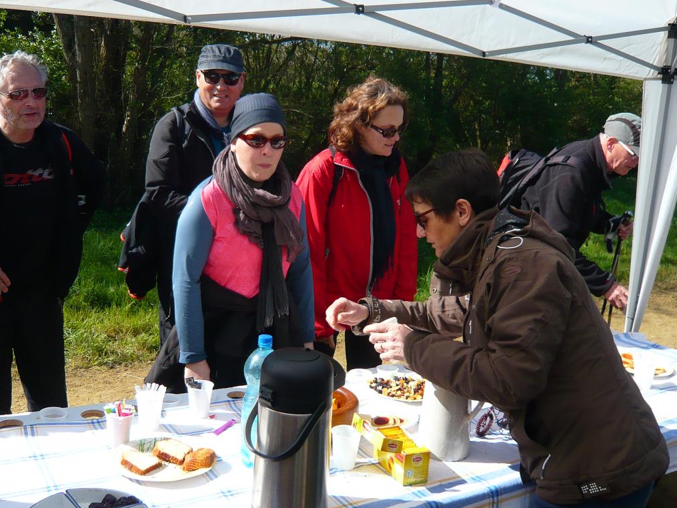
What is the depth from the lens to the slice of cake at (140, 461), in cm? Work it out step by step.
Edges: (120, 454), (160, 467)
True size across the line of sight: about 10.6 cm
Size in the image = sqrt((160 - 120)^2 + (467 - 454)^2) = 42 px
Focal length: about 680 px
Depth = focal length * true size / size in the image = 680 * 10.6 / 42 = 171.6 cm
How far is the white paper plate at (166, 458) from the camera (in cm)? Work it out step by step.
Edges: (116, 458), (215, 458)
True size across the line of sight: about 25.2 cm
Size in the image = 215 - 116 = 99 px
Depth = focal length * true size / size in the image = 680 * 25.2 / 99 = 173.1 cm
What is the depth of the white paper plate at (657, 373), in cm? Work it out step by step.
Edges: (627, 371), (675, 371)
True size across the line of sight: about 18.3 cm
Size in the image = 675 - 627 = 48 px
Depth = focal length * true size / size in the image = 680 * 18.3 / 48 = 259.2 cm
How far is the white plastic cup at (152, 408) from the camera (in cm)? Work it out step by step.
Edges: (150, 384), (150, 432)
True size across the line of sight: about 13.5 cm
Size in the image = 432 - 384 = 48 px
Depth = focal length * true size / size in the image = 680 * 13.5 / 48 = 191.2 cm
